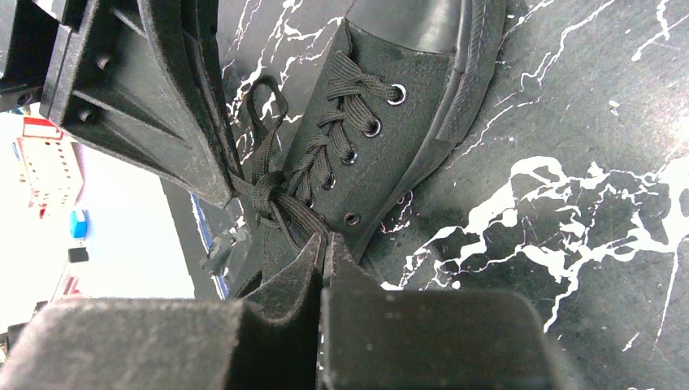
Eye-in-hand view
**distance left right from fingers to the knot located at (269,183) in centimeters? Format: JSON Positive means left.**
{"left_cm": 3.1}

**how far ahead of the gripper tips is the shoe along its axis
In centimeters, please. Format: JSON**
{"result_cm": 4.7}

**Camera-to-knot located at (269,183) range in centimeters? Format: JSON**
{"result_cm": 18.1}

